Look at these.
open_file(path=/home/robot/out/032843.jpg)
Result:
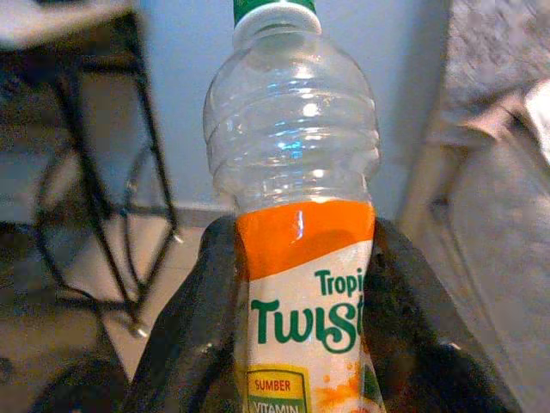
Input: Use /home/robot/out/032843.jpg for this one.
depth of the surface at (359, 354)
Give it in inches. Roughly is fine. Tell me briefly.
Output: Close to 3 inches.
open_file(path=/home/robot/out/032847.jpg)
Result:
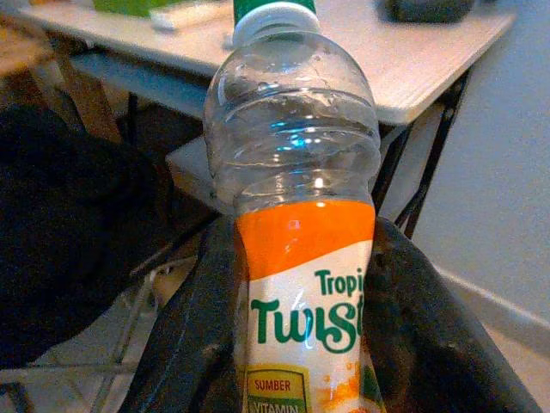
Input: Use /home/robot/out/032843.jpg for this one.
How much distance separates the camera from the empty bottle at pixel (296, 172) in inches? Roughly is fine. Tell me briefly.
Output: About 3 inches.
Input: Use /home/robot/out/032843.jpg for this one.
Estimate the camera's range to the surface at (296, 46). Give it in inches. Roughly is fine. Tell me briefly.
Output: Estimated at 3 inches.
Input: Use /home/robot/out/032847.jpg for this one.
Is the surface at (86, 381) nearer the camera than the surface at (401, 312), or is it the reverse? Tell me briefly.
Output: It's the surface at (401, 312).
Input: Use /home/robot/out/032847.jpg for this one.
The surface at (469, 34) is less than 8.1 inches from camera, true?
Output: No.
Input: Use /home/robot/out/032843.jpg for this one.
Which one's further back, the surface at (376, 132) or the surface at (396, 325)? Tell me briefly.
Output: I'd go with the surface at (376, 132).
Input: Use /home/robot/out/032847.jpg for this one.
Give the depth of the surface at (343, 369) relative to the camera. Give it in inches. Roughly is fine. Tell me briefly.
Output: The surface at (343, 369) sits about 3 inches away.
